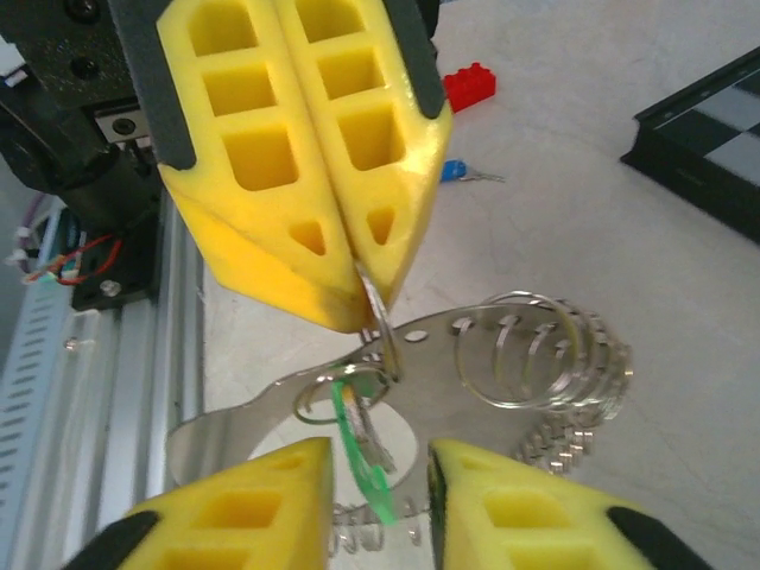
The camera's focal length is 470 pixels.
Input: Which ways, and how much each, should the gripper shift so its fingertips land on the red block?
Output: right 8.9 centimetres; up 4.8 centimetres; forward 41.8 centimetres
